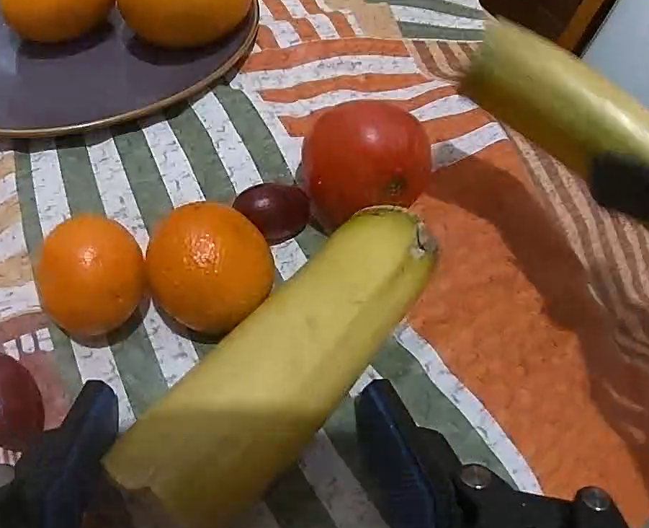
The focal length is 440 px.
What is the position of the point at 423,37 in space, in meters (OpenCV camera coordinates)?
(0.071, -0.146, 0.259)

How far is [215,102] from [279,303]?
0.348ft

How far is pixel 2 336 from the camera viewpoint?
4.22 inches

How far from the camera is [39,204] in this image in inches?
5.20

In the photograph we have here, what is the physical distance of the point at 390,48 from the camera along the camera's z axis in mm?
238

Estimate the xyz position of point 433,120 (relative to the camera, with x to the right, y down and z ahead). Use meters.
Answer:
(0.055, -0.069, 0.203)

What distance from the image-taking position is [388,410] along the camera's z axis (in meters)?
0.096

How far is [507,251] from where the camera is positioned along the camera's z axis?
0.563 ft

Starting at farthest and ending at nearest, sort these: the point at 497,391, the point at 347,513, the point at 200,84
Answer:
the point at 200,84 > the point at 497,391 > the point at 347,513

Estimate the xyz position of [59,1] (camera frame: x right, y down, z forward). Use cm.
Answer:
(-11.7, -12.6, 15.3)

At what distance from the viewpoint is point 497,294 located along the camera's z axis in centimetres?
15.7

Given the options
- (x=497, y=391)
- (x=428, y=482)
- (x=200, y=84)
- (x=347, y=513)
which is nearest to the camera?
(x=428, y=482)

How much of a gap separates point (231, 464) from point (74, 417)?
36 millimetres

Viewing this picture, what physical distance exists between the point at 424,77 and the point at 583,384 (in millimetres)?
183

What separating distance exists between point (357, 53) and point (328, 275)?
0.158m

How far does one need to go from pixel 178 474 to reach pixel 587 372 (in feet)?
0.484

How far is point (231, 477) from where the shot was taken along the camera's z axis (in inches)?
3.26

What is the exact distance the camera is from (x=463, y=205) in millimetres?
179

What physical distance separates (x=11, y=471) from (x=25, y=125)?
0.136 metres

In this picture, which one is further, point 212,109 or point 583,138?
point 212,109

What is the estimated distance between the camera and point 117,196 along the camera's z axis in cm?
14.2

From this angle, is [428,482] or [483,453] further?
[483,453]

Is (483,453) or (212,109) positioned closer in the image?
(483,453)
